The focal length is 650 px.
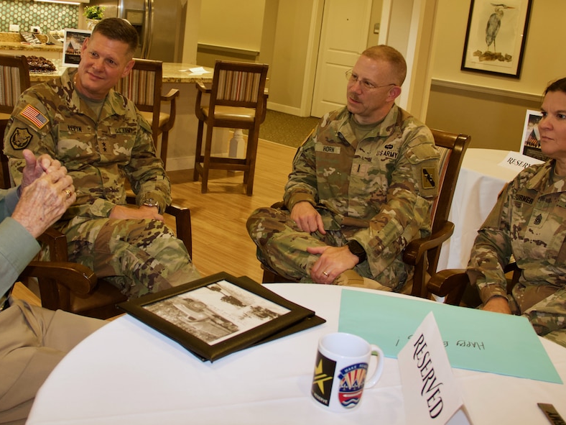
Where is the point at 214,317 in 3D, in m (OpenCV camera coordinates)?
(-0.14, 0.22, 1.35)

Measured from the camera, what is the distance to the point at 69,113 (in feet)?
8.08

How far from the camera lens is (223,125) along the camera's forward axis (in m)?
5.13

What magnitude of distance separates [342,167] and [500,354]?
135 cm

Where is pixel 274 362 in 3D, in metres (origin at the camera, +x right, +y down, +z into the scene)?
(-0.02, 0.29, 1.26)

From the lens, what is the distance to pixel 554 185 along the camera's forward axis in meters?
2.10

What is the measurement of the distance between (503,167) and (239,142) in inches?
114

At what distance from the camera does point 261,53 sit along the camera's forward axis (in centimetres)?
965

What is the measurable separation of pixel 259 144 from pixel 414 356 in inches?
239

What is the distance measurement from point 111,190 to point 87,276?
2.64 feet

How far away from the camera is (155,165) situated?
2695mm

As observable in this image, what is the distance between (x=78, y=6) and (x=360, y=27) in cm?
374

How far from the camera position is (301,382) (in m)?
1.21

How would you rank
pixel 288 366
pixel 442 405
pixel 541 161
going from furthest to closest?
pixel 541 161, pixel 288 366, pixel 442 405

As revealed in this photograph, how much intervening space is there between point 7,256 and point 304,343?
664 mm

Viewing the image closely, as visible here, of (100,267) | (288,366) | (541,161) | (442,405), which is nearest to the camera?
(442,405)

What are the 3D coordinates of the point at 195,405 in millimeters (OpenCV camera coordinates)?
(-149, 329, 1100)

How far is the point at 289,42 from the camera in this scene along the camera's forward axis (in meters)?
9.33

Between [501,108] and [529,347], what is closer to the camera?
[529,347]

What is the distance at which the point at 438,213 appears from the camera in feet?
8.58

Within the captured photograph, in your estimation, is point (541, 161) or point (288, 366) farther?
point (541, 161)

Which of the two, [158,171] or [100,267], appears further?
[158,171]

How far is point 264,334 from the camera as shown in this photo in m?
1.31
